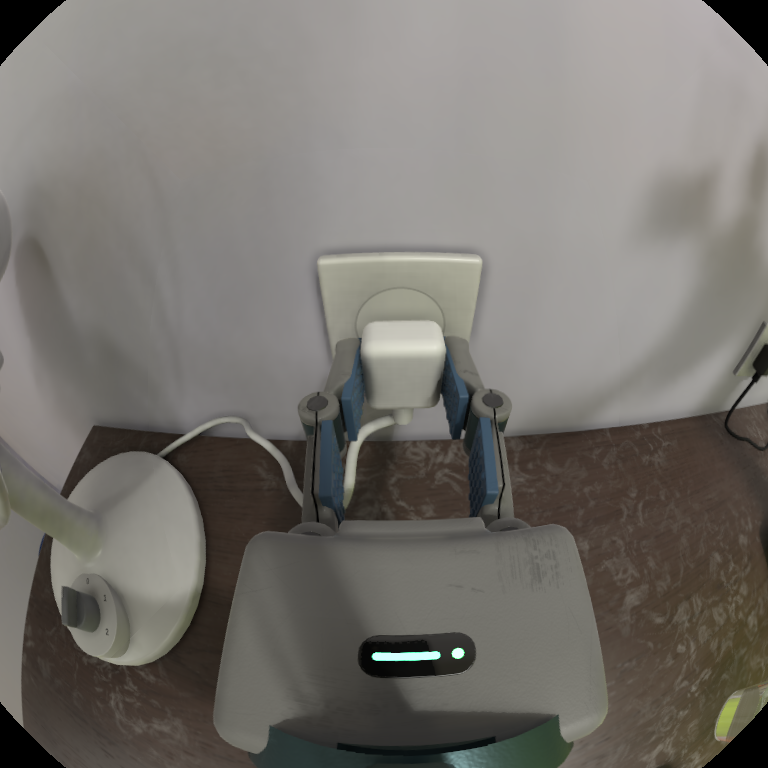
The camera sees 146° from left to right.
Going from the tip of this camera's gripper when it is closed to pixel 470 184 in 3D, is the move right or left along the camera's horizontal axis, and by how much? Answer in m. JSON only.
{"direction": "right", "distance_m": 0.032}

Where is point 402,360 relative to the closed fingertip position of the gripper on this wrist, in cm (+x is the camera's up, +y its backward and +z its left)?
(0.6, 1.5, 0.1)

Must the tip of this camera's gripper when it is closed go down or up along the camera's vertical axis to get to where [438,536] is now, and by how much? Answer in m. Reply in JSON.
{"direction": "down", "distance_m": 0.035}

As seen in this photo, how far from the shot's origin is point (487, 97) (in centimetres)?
8.3

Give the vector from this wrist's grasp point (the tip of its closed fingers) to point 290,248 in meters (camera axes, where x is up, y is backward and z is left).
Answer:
(0.067, -0.004, 0.057)

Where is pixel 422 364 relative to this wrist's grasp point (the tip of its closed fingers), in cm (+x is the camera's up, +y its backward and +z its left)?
(0.4, 1.4, -0.7)

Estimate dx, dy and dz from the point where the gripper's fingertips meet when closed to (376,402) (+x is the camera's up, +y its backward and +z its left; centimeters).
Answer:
(-1.2, -0.3, 1.2)

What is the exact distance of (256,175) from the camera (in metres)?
0.111

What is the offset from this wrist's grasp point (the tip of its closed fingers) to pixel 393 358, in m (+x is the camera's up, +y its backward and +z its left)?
(0.006, 0.016, 0.005)

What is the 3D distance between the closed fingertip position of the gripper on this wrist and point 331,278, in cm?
6.1

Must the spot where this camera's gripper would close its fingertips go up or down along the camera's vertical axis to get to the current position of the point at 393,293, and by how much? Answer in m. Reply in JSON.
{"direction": "up", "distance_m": 0.043}

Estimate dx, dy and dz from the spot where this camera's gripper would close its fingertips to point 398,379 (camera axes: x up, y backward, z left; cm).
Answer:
(-0.2, 0.8, 0.2)

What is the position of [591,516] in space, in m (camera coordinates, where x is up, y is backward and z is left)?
(-0.109, -0.190, -0.171)

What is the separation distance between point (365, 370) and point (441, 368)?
1.27 inches

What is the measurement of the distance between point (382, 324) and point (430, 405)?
4.4 cm

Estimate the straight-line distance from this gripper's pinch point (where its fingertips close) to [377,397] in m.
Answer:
0.015

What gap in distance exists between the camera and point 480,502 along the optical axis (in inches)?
3.12

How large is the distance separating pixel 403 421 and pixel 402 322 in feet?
0.174

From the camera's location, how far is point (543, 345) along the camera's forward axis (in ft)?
0.605

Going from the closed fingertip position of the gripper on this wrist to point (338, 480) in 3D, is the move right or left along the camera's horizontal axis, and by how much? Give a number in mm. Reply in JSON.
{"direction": "left", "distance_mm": 23}
